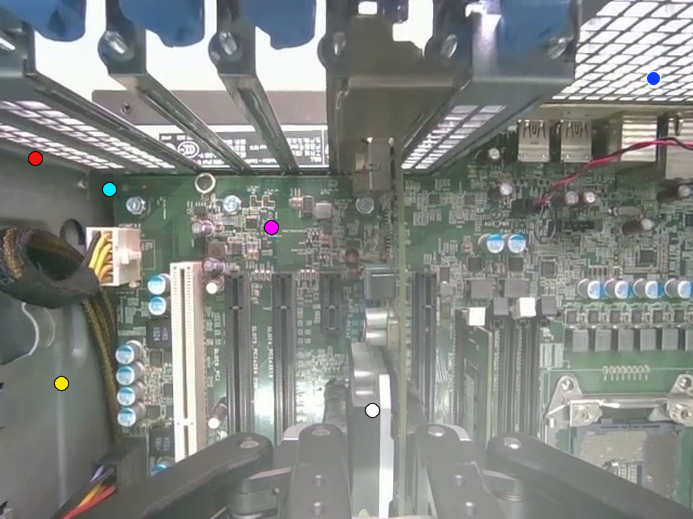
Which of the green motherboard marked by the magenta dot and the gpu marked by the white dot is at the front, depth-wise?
the gpu
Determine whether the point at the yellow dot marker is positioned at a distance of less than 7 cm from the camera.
no
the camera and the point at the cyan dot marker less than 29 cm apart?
yes
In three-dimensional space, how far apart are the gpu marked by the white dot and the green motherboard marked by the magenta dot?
9.9 cm
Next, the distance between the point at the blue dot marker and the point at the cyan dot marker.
20.8 cm
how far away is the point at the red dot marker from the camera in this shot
14.3 cm
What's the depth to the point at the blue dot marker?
13.0 cm
